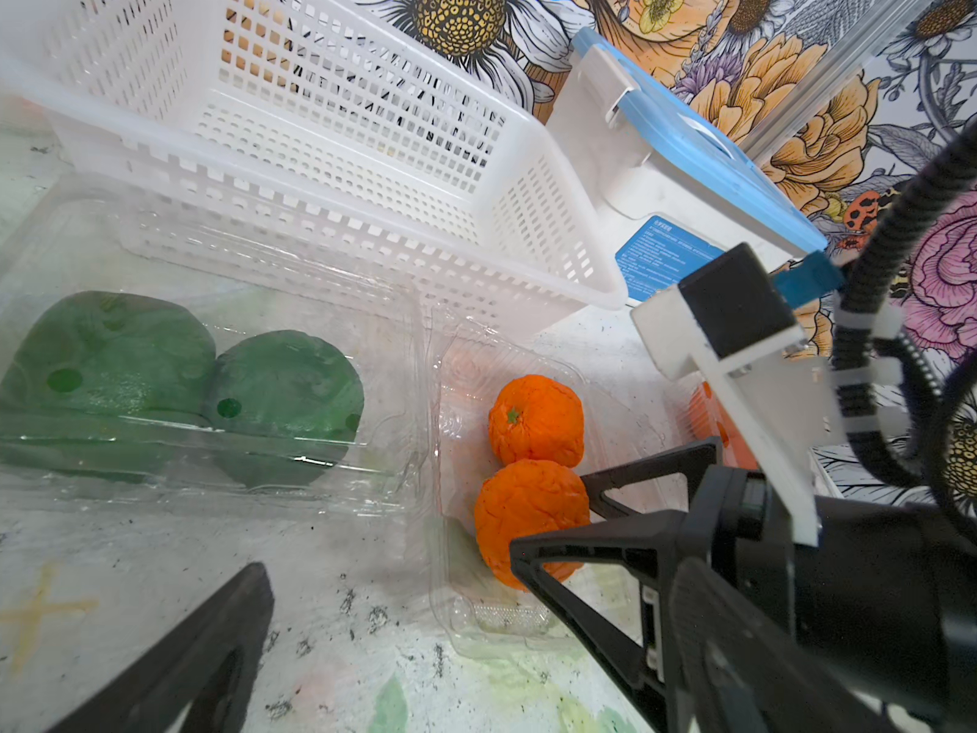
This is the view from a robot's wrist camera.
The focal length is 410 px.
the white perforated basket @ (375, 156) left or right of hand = left
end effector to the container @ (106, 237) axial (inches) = 6.7
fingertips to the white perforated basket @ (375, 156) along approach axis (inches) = 15.2
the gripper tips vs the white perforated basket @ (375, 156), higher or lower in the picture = lower
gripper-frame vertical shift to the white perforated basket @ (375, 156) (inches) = up 2.7
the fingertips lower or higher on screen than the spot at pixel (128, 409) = lower
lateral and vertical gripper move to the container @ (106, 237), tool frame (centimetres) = left 20.8 and up 3.9
